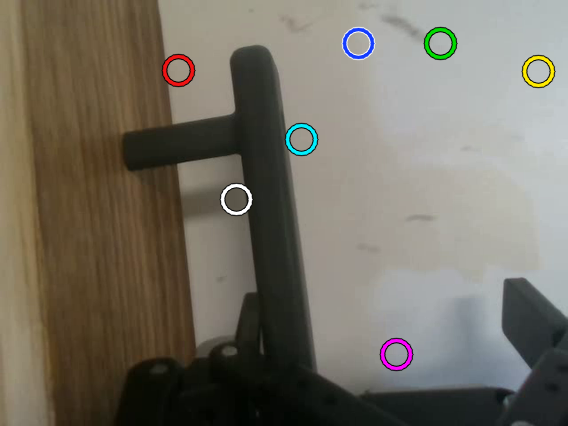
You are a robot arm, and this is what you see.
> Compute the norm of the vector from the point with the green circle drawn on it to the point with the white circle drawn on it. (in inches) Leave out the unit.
4.5
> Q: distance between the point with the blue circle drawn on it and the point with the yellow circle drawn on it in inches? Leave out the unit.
3.1
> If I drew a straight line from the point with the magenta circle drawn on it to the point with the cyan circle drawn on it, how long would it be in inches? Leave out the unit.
4.1
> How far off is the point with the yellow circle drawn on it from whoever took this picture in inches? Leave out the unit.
9.1
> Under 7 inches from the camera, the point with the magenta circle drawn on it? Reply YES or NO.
NO
